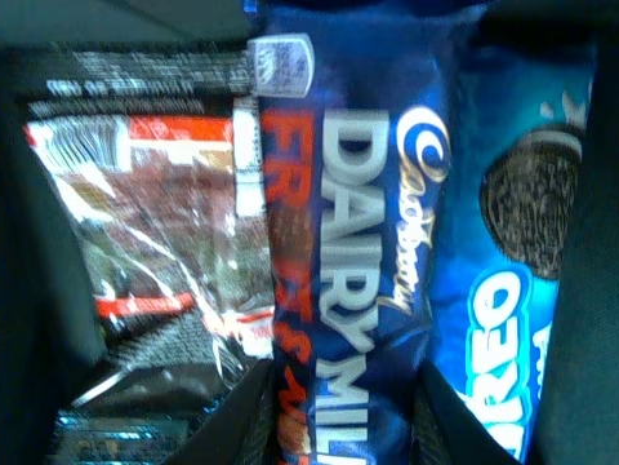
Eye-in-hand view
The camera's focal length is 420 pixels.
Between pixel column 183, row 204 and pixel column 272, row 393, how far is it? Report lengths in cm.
The distance is about 7.2 cm.
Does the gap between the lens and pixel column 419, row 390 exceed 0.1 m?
No.
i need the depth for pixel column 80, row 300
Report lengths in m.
It's about 0.170 m away.
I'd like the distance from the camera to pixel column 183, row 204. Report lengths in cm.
About 13.5 cm from the camera.
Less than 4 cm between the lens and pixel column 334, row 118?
No.
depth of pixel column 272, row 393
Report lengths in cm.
The depth is 8.5 cm.
